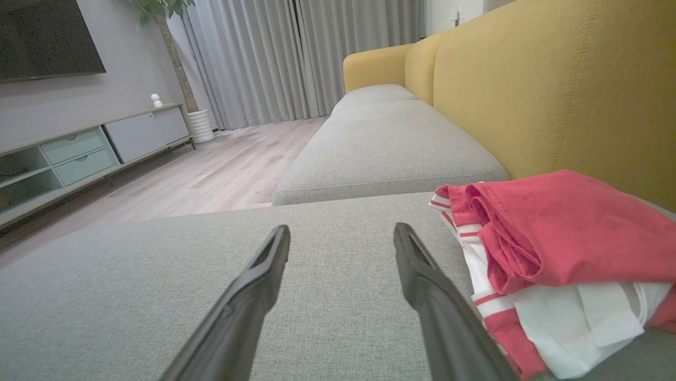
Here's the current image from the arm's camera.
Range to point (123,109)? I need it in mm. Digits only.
2385
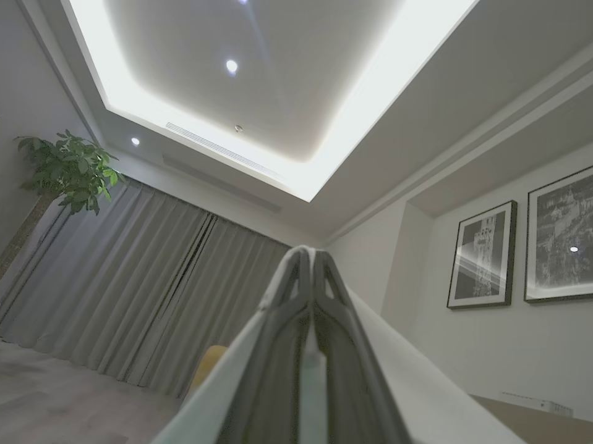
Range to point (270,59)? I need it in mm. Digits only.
2117
